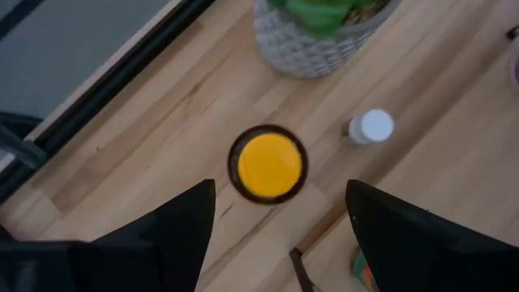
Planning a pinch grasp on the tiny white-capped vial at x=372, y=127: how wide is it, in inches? Around 1.3 inches across.
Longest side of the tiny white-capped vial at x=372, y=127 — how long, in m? About 0.049 meters.
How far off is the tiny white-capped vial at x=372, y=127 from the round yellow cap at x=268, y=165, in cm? Looks like 13.4 centimeters.
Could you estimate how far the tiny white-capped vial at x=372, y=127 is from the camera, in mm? Roughly 266 millimeters.
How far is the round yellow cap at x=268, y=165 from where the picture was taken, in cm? The depth is 19.4 centimeters.
